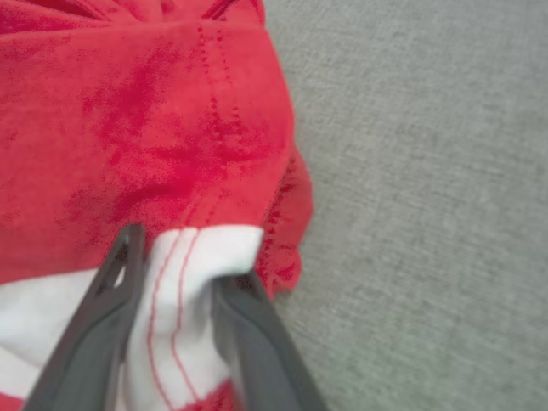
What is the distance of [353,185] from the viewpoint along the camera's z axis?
12.8 centimetres

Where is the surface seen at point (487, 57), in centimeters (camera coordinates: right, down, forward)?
(7.3, -5.2, 16.5)

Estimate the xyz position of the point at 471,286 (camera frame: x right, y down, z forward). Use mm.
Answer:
(46, 19, 110)

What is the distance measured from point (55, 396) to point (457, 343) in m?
0.086

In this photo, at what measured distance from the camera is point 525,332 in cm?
10.4

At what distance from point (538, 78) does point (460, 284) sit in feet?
0.291

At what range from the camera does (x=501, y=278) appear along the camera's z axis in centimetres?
11.2

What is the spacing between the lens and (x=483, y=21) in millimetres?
181

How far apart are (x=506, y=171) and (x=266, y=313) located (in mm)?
91

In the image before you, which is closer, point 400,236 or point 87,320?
point 87,320

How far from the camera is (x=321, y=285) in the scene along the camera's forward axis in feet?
0.359

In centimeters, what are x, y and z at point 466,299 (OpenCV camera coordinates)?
(4.4, 2.2, 10.9)

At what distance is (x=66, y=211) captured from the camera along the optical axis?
0.090 meters

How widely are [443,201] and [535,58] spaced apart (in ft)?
0.258

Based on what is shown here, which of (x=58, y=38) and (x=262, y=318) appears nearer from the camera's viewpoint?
(x=262, y=318)

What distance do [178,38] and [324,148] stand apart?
0.186 feet

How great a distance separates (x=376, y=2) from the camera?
191 millimetres

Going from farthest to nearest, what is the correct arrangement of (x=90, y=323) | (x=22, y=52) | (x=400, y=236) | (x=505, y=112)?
(x=505, y=112), (x=400, y=236), (x=22, y=52), (x=90, y=323)

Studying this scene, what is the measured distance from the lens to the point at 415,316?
10.6cm

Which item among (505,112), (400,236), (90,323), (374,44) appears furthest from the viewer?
(374,44)

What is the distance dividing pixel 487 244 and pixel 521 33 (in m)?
0.101

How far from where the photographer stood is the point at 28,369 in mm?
91
